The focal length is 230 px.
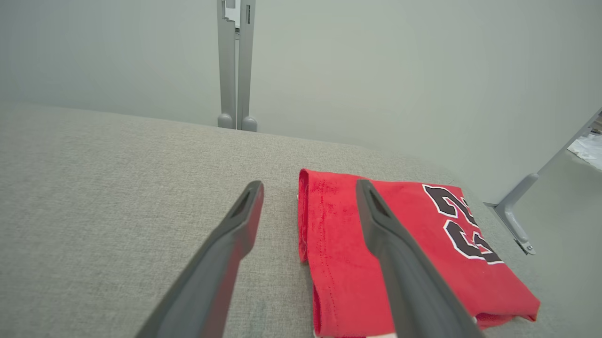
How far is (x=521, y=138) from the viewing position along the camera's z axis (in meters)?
0.727

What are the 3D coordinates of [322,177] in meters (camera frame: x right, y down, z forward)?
(0.022, 0.009, 0.228)

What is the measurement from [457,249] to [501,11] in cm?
61.1

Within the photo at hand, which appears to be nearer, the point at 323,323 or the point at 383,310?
the point at 323,323

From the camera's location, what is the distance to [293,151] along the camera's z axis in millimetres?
342

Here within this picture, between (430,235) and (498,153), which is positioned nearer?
(430,235)

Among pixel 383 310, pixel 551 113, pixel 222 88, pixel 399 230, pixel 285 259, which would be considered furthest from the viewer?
pixel 551 113

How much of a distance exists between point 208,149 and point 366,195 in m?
0.258

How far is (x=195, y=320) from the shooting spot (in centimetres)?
5.4

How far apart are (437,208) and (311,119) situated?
0.479 m

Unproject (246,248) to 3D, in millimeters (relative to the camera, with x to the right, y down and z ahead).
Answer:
(-19, 29, 84)

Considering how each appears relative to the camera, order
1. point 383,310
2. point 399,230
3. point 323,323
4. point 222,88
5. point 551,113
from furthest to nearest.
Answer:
point 551,113, point 222,88, point 383,310, point 323,323, point 399,230

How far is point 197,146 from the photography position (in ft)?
1.004

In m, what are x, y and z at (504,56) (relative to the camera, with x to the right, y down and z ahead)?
(0.521, -0.286, 0.566)

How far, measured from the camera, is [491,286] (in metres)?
0.184

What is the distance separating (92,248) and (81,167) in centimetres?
11.1

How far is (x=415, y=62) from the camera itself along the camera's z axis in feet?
1.885

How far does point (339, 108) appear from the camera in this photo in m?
0.648

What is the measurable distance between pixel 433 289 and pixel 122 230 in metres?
0.228

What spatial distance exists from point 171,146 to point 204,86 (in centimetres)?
35.8

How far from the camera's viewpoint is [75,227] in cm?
18.5

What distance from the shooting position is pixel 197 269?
64 mm

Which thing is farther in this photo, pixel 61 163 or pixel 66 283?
pixel 61 163
